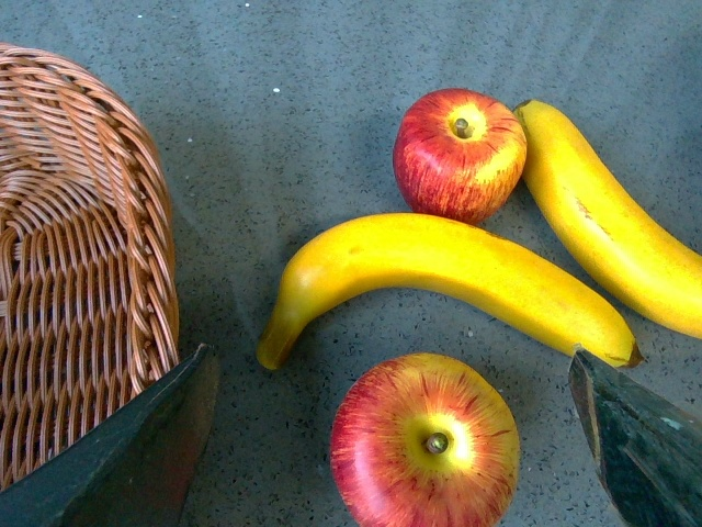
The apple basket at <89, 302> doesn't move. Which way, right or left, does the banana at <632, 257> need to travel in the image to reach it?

left

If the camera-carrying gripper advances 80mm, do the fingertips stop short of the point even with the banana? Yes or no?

yes

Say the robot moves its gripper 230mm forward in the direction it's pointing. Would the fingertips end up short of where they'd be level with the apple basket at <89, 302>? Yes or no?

no

